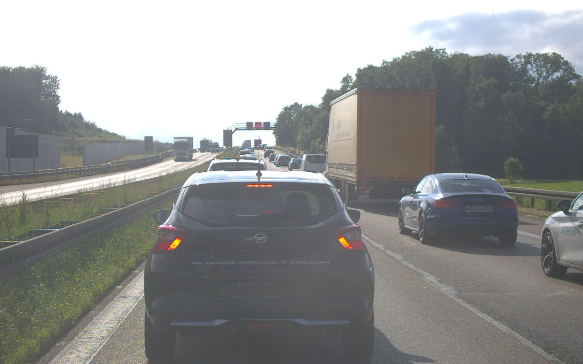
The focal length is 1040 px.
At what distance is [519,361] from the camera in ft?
26.6

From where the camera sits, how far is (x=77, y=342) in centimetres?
888

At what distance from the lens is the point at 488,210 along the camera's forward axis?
19197mm

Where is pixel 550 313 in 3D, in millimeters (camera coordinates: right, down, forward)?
(2704, 1392, 10787)

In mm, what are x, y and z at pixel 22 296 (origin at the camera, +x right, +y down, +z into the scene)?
(-2170, 955, 8454)

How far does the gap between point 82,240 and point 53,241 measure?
6.63 ft

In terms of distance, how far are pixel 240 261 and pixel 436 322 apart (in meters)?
3.42

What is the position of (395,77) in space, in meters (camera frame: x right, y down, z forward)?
(3.39, -3.22, 33.38)

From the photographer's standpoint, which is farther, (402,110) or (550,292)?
(402,110)

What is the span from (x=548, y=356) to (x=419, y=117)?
25591mm

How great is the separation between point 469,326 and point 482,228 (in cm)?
955

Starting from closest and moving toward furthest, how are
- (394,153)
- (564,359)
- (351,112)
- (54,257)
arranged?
(564,359) < (54,257) < (394,153) < (351,112)

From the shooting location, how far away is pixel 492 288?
513 inches

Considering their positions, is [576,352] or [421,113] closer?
[576,352]

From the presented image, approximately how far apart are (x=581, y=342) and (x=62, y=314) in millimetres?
4645

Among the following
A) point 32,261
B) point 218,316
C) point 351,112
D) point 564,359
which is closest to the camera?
point 218,316

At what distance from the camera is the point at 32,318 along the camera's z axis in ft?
28.9

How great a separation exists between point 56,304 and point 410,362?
3.47 meters

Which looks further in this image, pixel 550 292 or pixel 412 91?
pixel 412 91

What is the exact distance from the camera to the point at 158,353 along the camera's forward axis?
7.57 metres

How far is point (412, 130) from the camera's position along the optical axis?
33657 mm

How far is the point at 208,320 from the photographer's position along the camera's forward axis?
7.50m

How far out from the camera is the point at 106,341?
29.4ft
